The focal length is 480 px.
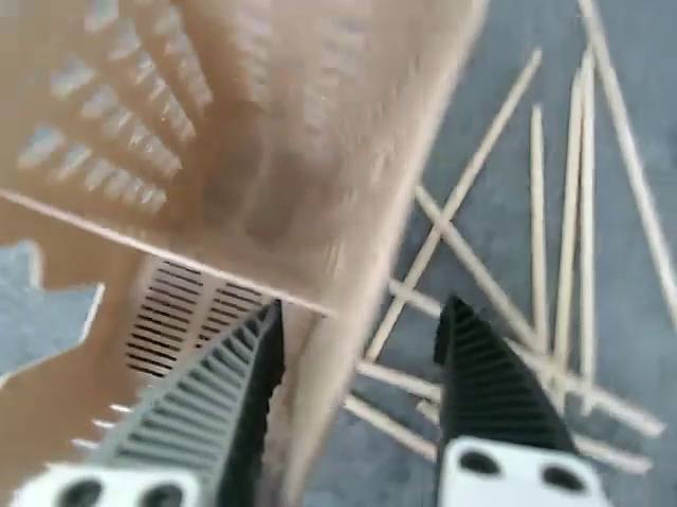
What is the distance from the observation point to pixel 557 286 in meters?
0.252

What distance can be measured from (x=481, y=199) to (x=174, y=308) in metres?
0.170

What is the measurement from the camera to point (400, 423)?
9.22 inches

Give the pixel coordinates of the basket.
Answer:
(213, 127)

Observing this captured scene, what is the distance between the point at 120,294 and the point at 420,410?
155 millimetres

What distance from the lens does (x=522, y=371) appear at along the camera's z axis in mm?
101

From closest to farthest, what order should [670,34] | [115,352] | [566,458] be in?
[566,458] < [115,352] < [670,34]

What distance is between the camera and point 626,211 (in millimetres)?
263

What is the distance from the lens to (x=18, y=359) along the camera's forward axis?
22.8cm

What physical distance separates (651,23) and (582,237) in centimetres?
14.3

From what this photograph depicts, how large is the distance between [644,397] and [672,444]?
0.028m

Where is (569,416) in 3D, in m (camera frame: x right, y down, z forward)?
(0.118, 0.082, 0.243)

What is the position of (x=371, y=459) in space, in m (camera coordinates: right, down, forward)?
(0.017, 0.099, 0.231)

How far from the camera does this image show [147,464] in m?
0.079

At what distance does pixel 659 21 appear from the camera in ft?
0.937

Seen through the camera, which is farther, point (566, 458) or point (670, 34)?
point (670, 34)

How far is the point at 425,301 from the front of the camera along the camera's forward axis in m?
0.245
